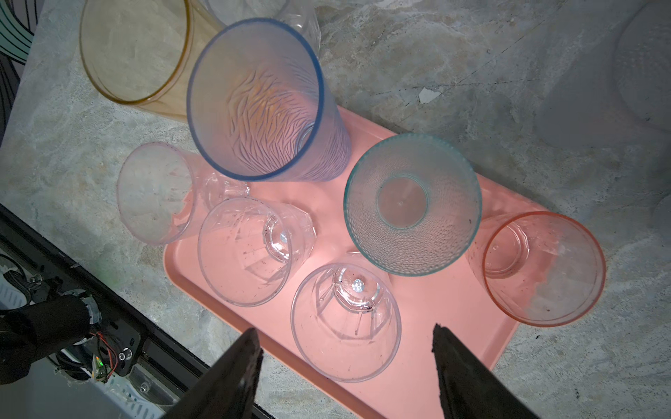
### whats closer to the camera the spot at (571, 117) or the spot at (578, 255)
spot at (578, 255)

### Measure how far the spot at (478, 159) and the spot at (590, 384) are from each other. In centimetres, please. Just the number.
22.8

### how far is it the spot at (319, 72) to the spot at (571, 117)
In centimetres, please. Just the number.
25.2

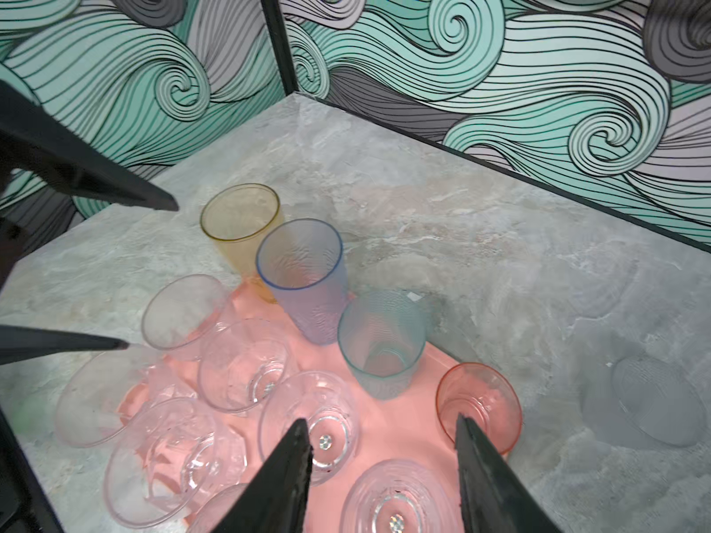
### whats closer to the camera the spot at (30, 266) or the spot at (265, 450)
spot at (265, 450)

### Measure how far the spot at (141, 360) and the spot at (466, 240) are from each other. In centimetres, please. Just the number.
47.7

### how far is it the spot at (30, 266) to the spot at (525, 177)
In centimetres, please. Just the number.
86.9

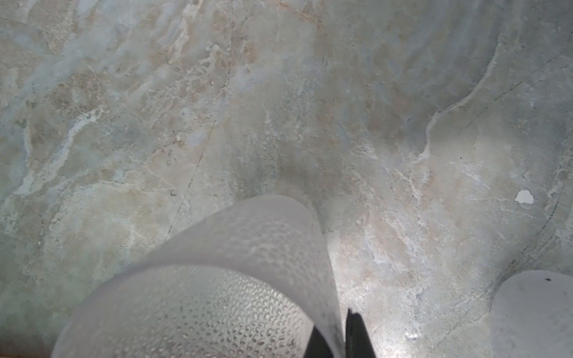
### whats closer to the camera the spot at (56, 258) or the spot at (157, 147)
spot at (157, 147)

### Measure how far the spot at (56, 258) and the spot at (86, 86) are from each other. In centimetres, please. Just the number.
11.4

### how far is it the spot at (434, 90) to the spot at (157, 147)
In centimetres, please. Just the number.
17.1

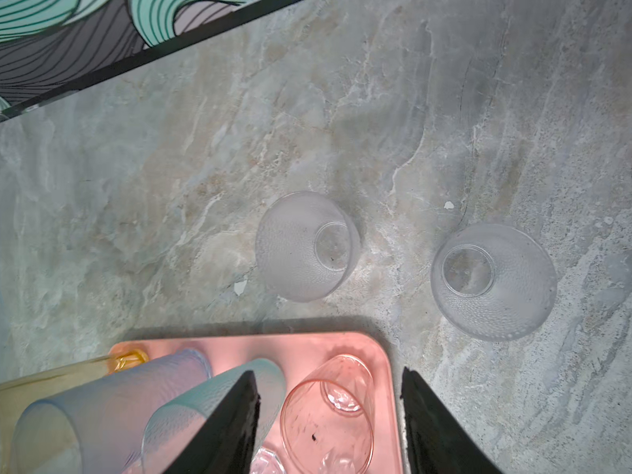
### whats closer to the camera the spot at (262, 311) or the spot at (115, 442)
spot at (115, 442)

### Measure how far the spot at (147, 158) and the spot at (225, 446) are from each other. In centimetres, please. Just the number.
41.3

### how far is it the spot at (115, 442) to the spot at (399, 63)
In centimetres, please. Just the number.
41.2

